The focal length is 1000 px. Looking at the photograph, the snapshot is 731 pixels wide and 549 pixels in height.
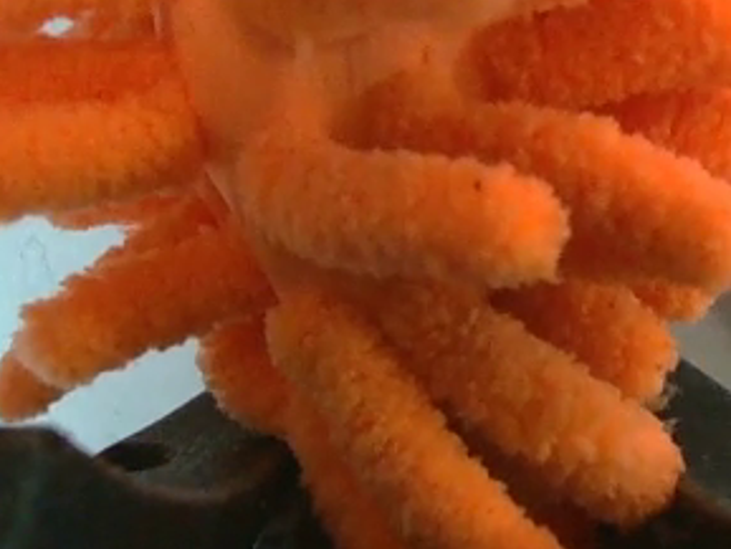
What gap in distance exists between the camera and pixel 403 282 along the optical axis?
0.079 meters

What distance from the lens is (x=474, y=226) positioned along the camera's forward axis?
2.80 inches

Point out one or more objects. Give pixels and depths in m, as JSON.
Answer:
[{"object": "brush", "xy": [373, 49], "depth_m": 0.074}]

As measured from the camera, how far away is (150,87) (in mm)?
78

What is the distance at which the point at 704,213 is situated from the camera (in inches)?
2.89

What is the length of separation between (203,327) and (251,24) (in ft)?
0.088

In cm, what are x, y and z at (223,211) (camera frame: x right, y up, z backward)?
(-1.1, 0.5, -8.5)

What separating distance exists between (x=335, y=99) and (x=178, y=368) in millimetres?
256

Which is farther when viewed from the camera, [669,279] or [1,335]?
[1,335]

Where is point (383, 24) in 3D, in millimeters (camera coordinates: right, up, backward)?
(1, 18, -71)

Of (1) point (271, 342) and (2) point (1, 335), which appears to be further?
(2) point (1, 335)

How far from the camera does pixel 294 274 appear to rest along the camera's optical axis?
0.083 meters

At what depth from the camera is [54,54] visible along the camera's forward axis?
77mm

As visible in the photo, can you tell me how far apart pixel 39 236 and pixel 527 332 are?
241 mm

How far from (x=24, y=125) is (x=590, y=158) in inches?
1.63

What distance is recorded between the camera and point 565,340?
0.269 ft

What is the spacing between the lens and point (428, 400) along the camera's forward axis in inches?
3.20

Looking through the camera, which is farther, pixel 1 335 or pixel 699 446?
pixel 1 335
